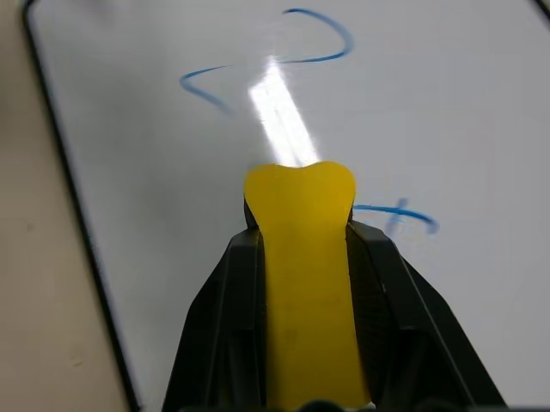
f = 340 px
**Who is nearer to the camera, the surface at (334, 18) or the eraser at (306, 275)?**
eraser at (306, 275)

**Find the distance between the surface at (303, 177) and the camera. (in cm) Roughly is fine.**
10

**Need the farther of the surface at (274, 333) and the surface at (42, 63) from the camera.**
surface at (42, 63)

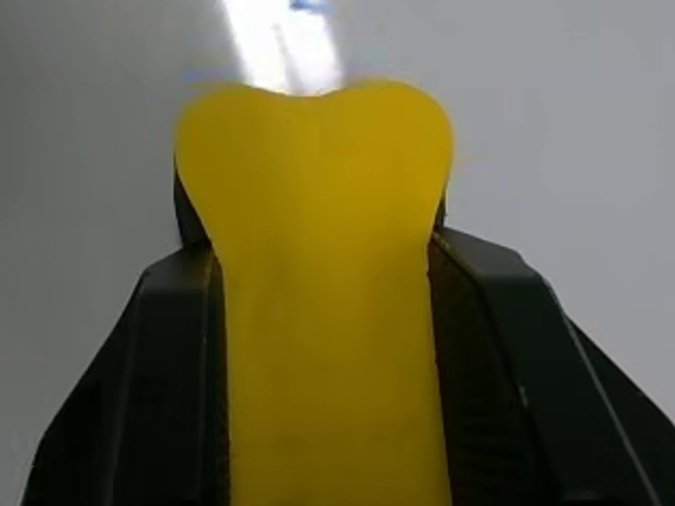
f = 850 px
**Who is nearer to the camera, the surface at (43, 157) or the surface at (380, 234)?**
surface at (380, 234)

**Find the distance between the surface at (24, 101) and the camera. (in cm) Roughly is fine.**
12

